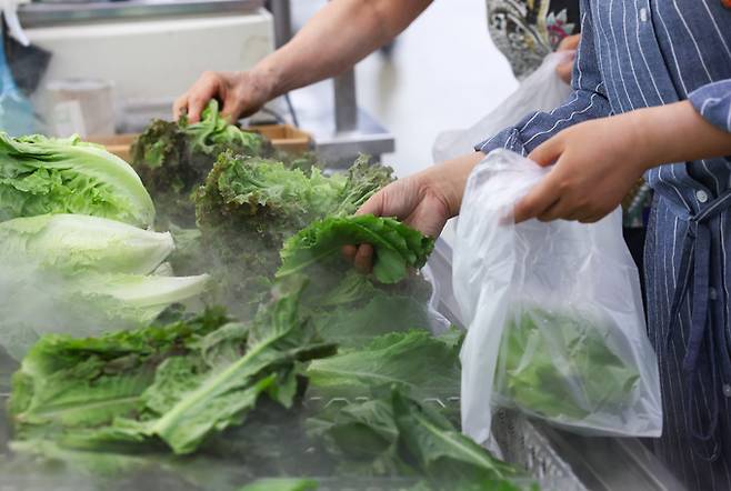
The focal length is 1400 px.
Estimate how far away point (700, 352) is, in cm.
186.9
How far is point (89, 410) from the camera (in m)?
1.422
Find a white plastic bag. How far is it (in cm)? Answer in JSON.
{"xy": [549, 314], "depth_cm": 152.2}
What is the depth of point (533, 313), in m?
1.510
